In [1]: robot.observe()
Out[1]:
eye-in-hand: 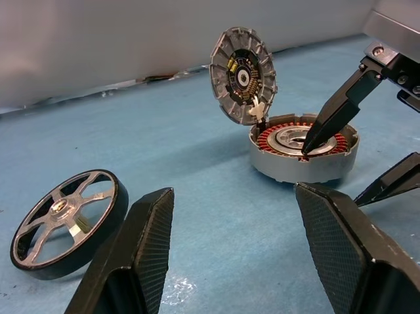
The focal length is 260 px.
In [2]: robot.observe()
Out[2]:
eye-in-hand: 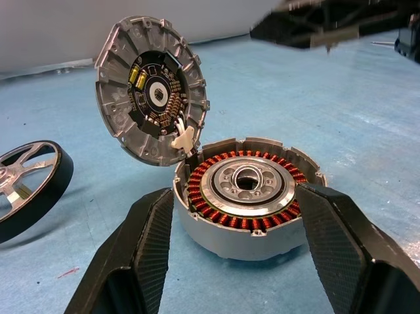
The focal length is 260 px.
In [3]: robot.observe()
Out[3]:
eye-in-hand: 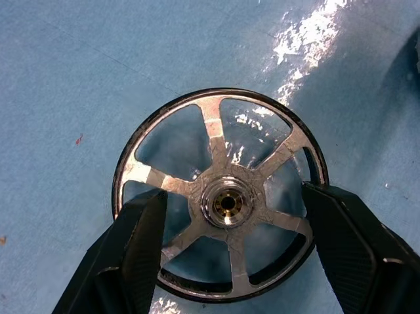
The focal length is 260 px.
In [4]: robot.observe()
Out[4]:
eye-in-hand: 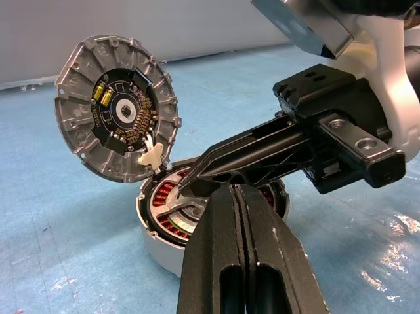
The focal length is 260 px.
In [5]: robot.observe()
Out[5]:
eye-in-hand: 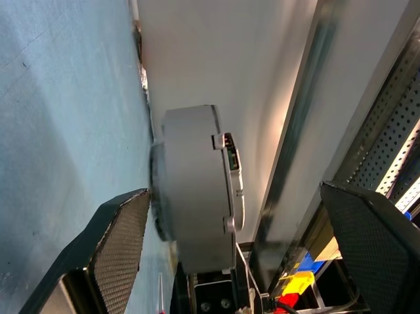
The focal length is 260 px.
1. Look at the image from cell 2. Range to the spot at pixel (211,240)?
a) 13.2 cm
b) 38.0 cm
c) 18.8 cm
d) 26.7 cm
a
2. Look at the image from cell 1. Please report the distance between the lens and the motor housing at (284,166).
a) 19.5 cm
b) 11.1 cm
a
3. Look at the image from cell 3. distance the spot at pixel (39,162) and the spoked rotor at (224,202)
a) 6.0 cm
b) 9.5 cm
b
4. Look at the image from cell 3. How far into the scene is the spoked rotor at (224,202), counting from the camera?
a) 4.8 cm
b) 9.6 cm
b
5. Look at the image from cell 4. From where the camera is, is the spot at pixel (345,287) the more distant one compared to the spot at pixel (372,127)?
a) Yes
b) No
a
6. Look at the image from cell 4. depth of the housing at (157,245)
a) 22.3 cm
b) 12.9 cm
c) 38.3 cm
b
